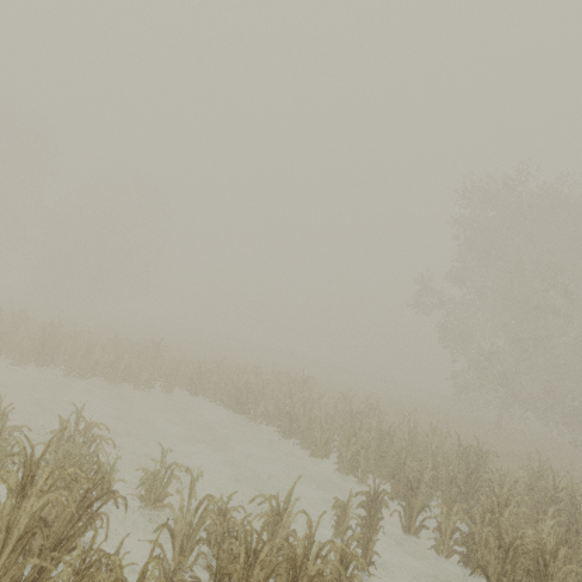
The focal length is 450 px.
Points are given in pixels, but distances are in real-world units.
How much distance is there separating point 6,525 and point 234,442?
11797 mm

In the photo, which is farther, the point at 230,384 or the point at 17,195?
the point at 17,195

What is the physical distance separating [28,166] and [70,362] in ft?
107

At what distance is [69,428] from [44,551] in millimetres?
4709

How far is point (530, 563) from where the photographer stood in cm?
665

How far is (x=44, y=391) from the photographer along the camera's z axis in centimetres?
1691

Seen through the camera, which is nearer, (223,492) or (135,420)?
(223,492)

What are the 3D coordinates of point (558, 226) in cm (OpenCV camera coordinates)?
(1650, -387, 2687)

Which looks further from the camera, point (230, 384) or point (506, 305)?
point (506, 305)

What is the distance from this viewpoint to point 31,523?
15.5 ft

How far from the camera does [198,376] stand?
19.8m

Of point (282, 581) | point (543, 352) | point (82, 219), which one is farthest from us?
point (82, 219)

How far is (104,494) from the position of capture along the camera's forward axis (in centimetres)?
546

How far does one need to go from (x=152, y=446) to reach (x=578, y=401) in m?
23.2

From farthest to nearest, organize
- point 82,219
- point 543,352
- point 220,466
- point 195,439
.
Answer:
point 82,219 → point 543,352 → point 195,439 → point 220,466

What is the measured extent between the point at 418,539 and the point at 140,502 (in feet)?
20.9

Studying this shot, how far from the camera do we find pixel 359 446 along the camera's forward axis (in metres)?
13.3

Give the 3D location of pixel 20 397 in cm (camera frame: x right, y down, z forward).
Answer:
(-920, 372, 1574)

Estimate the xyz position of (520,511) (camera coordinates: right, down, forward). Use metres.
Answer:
(4.81, 4.62, 8.85)

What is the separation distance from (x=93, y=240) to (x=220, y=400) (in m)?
34.4
